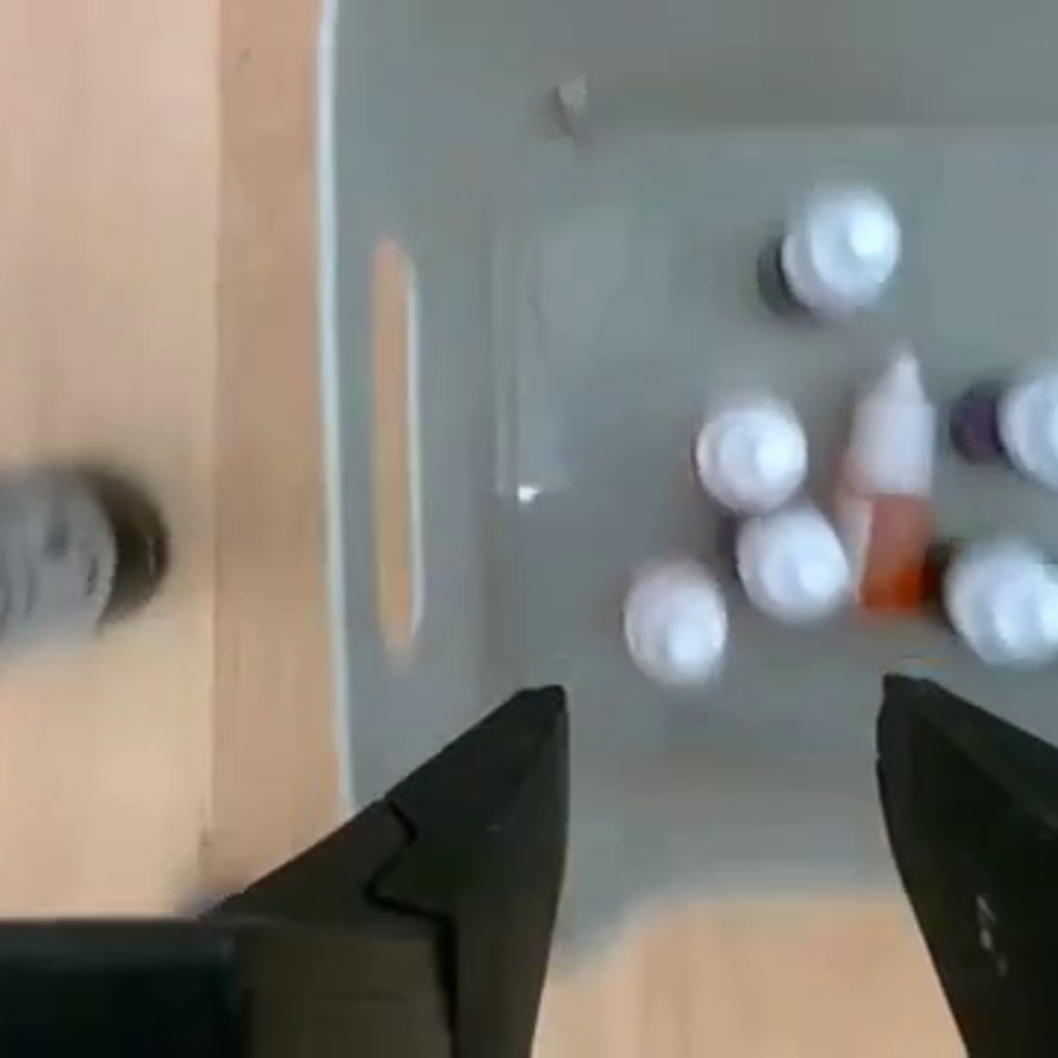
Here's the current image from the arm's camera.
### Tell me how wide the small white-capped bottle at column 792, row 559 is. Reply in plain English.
Edge to edge, the small white-capped bottle at column 792, row 559 spans 0.017 m.

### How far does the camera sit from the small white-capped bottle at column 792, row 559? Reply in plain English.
The small white-capped bottle at column 792, row 559 appears at a camera distance of 0.158 m.

